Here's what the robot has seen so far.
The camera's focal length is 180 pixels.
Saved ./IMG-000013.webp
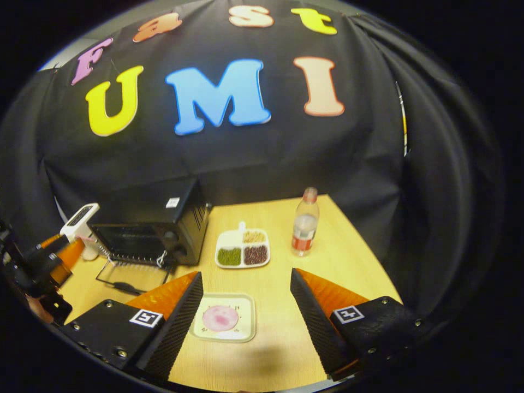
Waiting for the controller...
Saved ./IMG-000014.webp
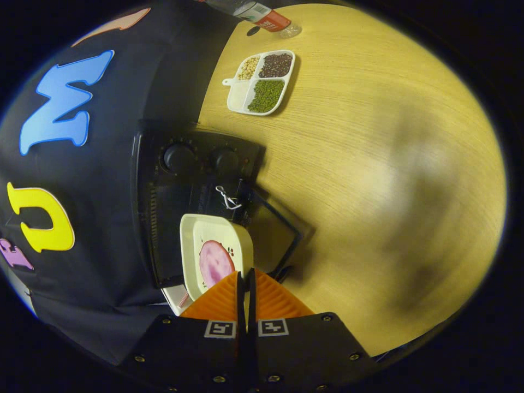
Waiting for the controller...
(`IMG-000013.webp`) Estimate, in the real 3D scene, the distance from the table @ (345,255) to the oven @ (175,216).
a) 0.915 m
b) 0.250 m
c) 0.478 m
c
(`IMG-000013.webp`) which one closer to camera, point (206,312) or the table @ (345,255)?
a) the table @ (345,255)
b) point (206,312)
b
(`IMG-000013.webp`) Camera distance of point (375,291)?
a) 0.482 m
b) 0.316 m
b
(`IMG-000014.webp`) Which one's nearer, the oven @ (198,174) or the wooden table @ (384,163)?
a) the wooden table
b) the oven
a
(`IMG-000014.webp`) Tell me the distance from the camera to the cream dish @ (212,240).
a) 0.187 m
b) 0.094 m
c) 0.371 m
a
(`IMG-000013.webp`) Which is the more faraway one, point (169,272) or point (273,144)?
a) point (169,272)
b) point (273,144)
b
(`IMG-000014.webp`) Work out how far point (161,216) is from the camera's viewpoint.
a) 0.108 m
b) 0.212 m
b
